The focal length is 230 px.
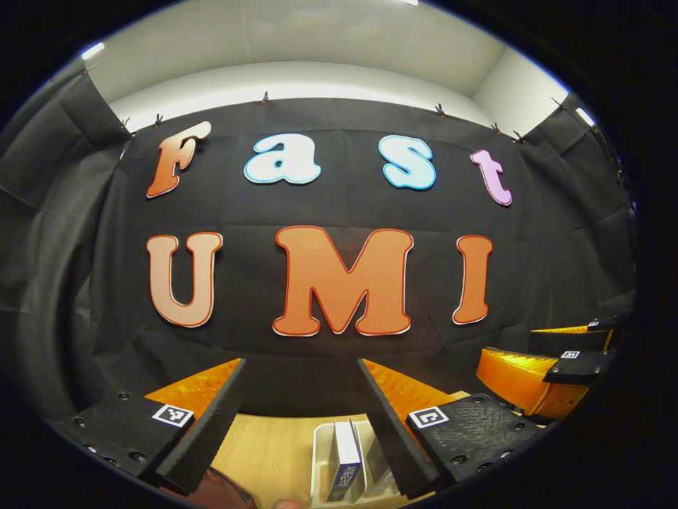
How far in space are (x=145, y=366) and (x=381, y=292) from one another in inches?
34.14

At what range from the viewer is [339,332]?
566mm

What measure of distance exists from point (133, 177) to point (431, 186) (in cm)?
115.2

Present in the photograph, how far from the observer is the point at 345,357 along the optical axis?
0.569m

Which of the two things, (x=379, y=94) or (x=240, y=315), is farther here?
(x=379, y=94)

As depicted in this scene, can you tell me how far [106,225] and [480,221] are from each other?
1405mm

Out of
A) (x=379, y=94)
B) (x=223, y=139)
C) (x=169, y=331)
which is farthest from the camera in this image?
(x=379, y=94)

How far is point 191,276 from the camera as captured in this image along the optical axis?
0.553 m

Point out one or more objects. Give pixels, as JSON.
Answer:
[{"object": "wooden table", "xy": [274, 445]}, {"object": "rack", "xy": [321, 452]}]

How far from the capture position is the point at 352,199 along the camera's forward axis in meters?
0.637

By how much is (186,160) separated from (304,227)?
541 millimetres

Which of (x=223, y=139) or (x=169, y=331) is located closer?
(x=169, y=331)

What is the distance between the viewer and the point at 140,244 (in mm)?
564

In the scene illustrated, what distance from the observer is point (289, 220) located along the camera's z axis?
1.955ft

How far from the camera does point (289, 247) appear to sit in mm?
574

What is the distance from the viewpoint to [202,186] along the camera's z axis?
1.965 ft

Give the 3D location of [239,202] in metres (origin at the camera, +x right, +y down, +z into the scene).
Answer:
(-0.282, -0.173, 0.591)

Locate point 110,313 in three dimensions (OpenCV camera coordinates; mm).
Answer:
(-821, 251, 480)
